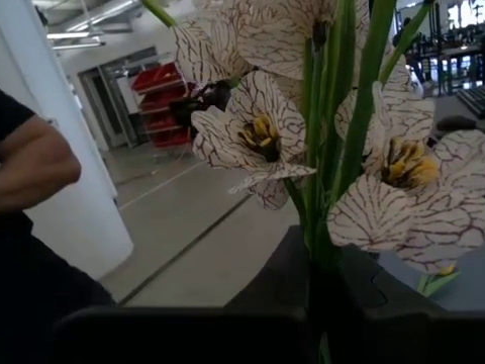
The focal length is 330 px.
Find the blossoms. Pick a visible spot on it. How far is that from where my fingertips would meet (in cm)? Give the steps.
Where the fingertips would meet: at (314, 240), depth: about 10.9 cm
Blossoms: at (259, 131), depth: about 9.2 cm
Forward = object depth - fingertip depth = 9.2 - 10.9 = -1.7 cm
Right of the fingertips: about -1.7 cm
Down from the fingertips: about -3.3 cm
Straight-line distance = sqrt(forward^2 + right^2 + down^2) = sqrt((-1.7)^2 + (-1.7)^2 + (-3.3)^2) = 4.1 cm
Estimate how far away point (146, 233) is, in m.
3.140
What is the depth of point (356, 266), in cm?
7.5
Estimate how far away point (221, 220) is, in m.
3.005
